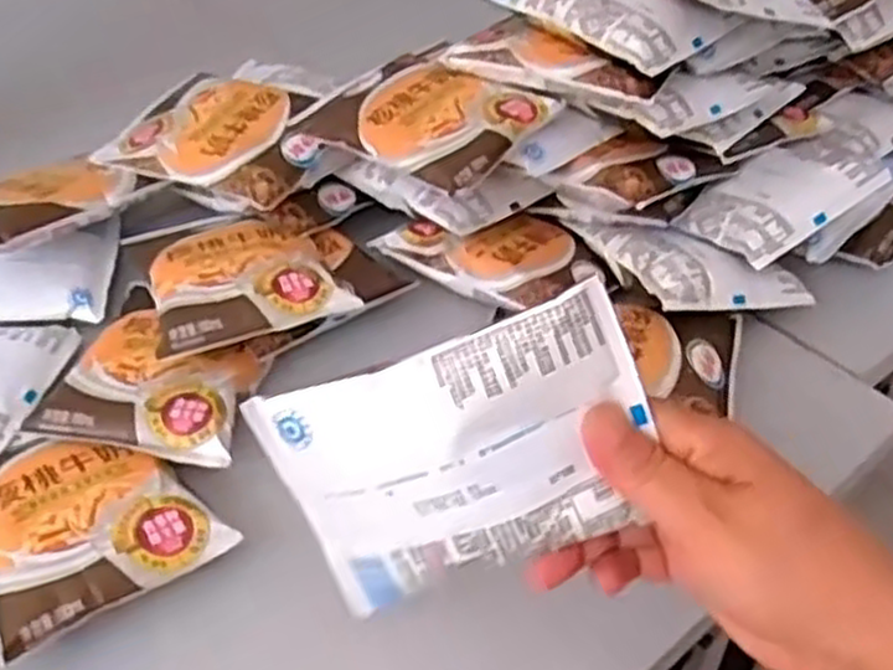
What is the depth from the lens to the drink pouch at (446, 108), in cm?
54.3
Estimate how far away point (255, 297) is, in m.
0.483
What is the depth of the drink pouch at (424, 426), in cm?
33.7
